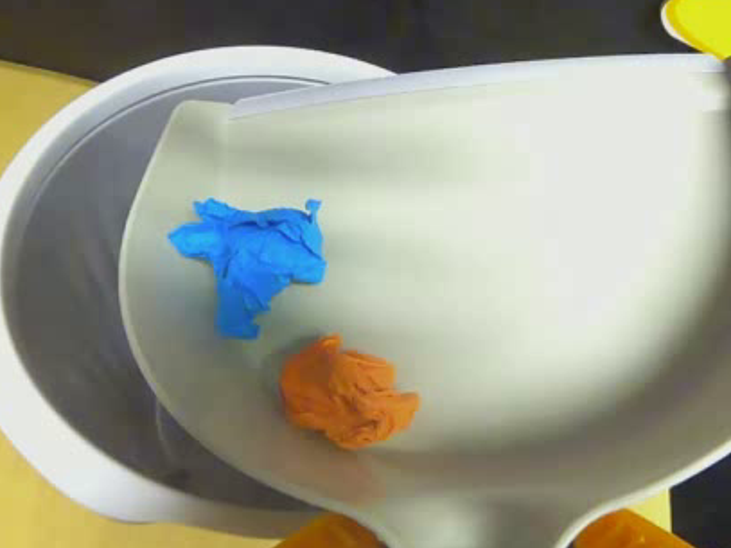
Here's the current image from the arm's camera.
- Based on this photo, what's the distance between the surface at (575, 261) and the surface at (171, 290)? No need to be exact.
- roughly 4 inches
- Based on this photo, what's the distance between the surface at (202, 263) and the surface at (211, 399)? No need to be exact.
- roughly 2 inches
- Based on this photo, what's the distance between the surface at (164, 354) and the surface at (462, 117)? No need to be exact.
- roughly 4 inches
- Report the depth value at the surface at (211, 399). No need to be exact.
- roughly 5 inches
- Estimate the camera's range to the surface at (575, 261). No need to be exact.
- roughly 6 inches
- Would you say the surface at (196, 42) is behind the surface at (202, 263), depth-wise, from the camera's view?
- yes
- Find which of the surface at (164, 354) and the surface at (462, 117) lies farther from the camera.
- the surface at (462, 117)
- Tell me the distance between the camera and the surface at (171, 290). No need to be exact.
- roughly 6 inches
